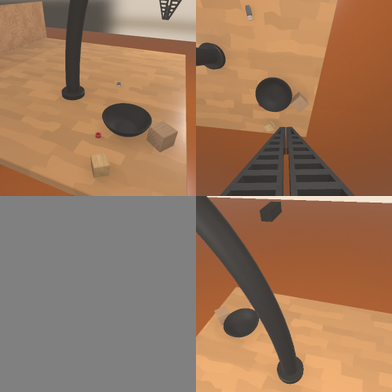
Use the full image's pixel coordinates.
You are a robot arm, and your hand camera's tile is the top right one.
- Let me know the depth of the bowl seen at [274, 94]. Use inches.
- about 16.3 inches
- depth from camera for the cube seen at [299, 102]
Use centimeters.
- about 38.1 centimeters
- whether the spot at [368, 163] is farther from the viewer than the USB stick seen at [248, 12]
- yes
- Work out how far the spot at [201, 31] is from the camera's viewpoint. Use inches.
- about 12.5 inches
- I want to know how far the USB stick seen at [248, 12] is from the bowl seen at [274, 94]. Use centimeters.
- about 28.7 centimeters
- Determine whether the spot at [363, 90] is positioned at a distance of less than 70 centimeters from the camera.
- no
